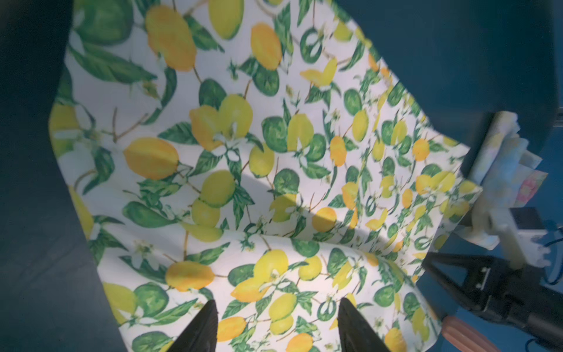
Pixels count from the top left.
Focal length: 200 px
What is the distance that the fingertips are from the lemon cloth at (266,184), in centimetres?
7.3
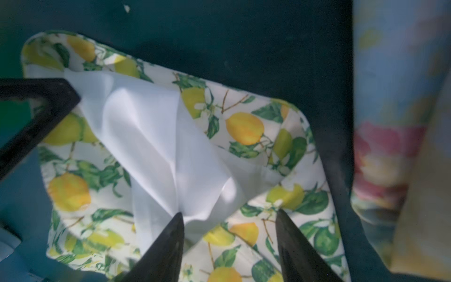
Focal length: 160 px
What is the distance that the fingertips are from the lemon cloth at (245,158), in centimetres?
4.1
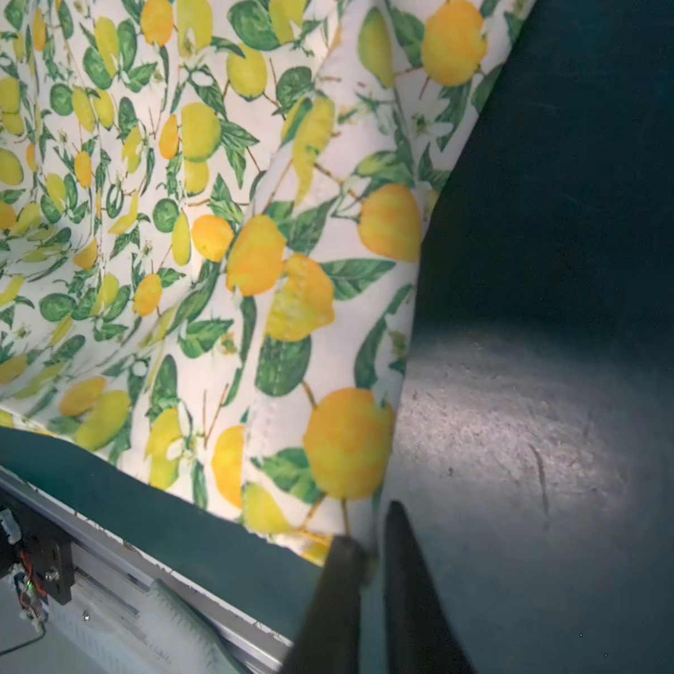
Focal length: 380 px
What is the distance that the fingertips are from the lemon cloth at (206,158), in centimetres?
17.1
